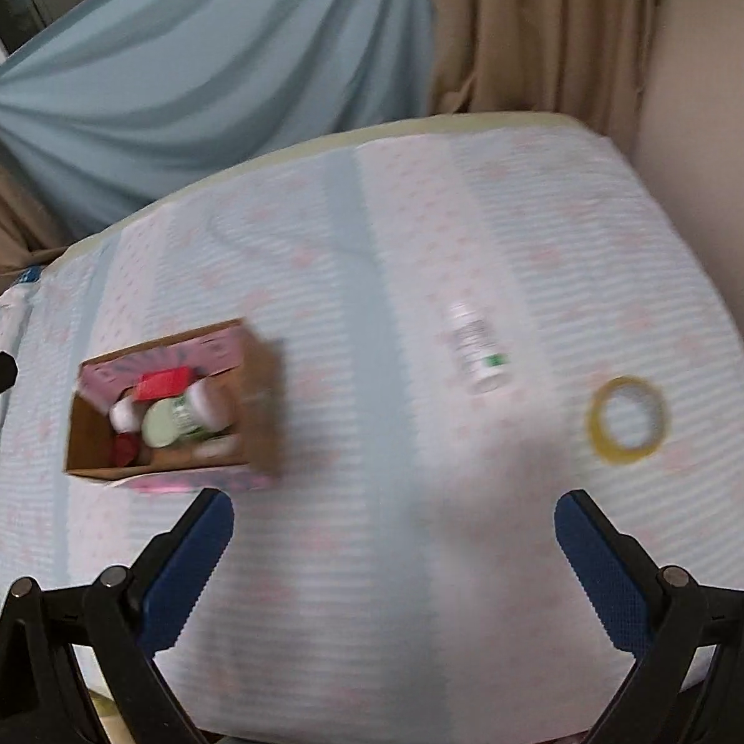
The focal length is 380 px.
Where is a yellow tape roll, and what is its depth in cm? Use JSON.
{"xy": [629, 419], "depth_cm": 37.4}
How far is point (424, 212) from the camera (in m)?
0.536
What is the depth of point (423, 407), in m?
0.425
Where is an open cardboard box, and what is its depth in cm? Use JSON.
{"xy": [259, 396], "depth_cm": 40.7}
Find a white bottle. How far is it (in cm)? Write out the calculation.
Position in the image: (476, 349)
Edge pixels: (451, 306), (497, 386)
Size in pixels = √((497 - 451)² + (386 - 306)²) = 92 px
Real size ≈ 10.4 cm
Distance = focal length · real size / size in pixels = 380 · 10.4 / 92 = 43.0 cm
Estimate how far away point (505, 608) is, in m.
0.325
